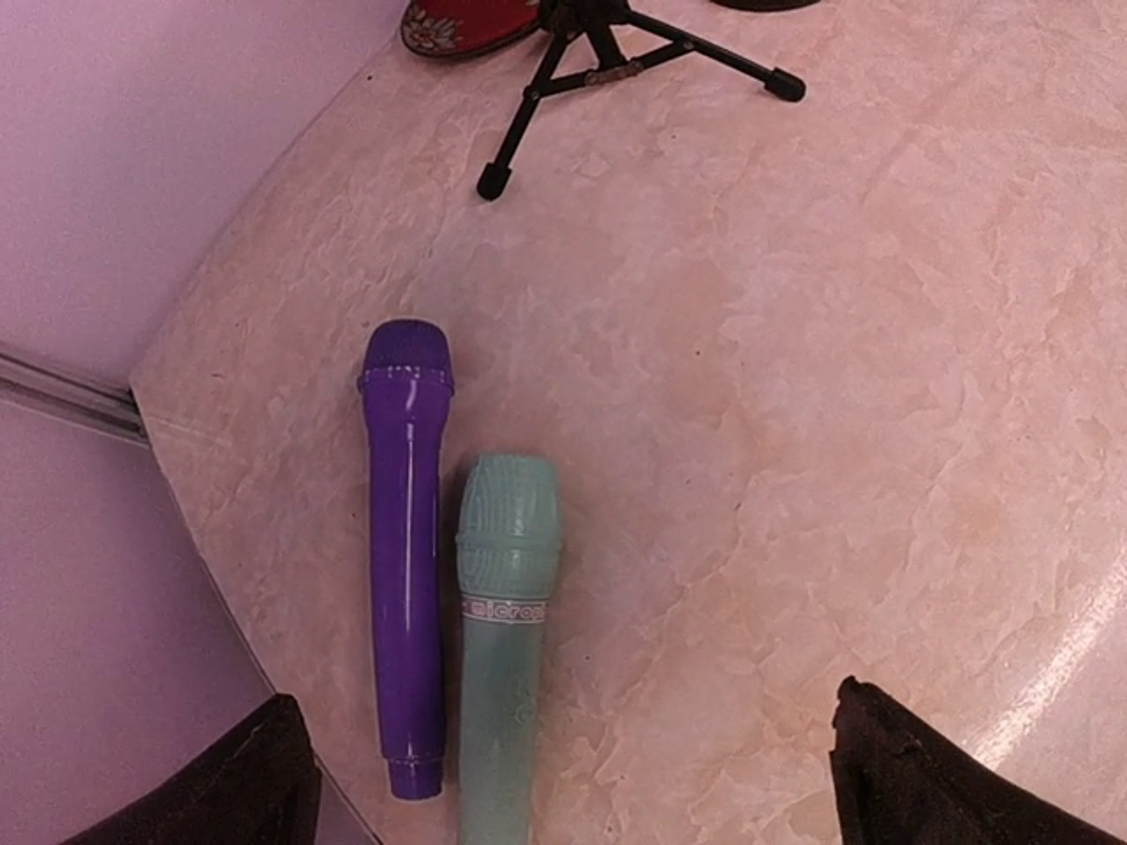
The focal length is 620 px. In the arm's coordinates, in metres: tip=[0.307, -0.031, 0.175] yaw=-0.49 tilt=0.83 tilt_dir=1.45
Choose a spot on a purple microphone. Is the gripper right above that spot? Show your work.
Purple microphone: at (405, 382)
Where the gripper would land: (719, 653)
Error right in the picture ≈ -0.126 m
Error up in the picture ≈ 0.124 m
Picture right, in the arm's axes = (cos(yaw), sin(yaw)) = (cos(-0.49), sin(-0.49)) = (0.882, -0.471)
Picture up, in the arm's axes = (-sin(yaw), cos(yaw)) = (0.471, 0.882)
Move = error right × picture right + error up × picture up = -0.126 × (0.882, -0.471) + 0.124 × (0.471, 0.882) = (-0.053, 0.169) m
Target = tip + move = (0.307, -0.031) + (-0.053, 0.169) = (0.254, 0.138) m
Distance to move = √((-0.053)² + 0.169²) = 0.177 m
Lined up (within 0.02 m)? 0.177 ≥ 0.02, so no
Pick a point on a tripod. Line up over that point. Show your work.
Tripod: at (566, 25)
Where the gripper would land: (719, 653)
Error right in the picture ≈ -0.032 m
Error up in the picture ≈ 0.305 m
Picture right, in the arm's axes = (cos(yaw), sin(yaw)) = (cos(-0.49), sin(-0.49)) = (0.882, -0.471)
Picture up, in the arm's axes = (-sin(yaw), cos(yaw)) = (0.471, 0.882)
Move = error right × picture right + error up × picture up = -0.032 × (0.882, -0.471) + 0.305 × (0.471, 0.882) = (0.115, 0.284) m
Target = tip + move = (0.307, -0.031) + (0.115, 0.284) = (0.422, 0.253) m
Distance to move = √(0.115² + 0.284²) = 0.306 m
Lined up before the move (within 0.02 m)? 0.306 ≥ 0.02, so no
